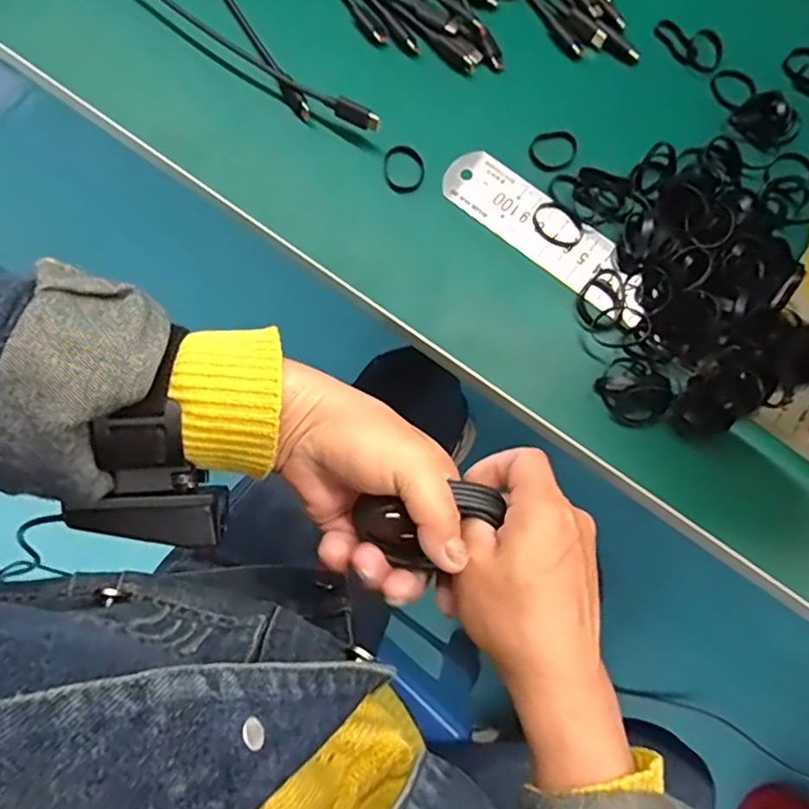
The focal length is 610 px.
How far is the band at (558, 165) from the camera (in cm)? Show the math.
Opposite edges: (528, 150), (577, 150)
Physical size ≈ 2.9 cm
Size in the image = 577 − 528 = 49 px
Depth = focal length × physical size ÷ size in the image = 610 × 2.9 ÷ 49 = 36.1 cm
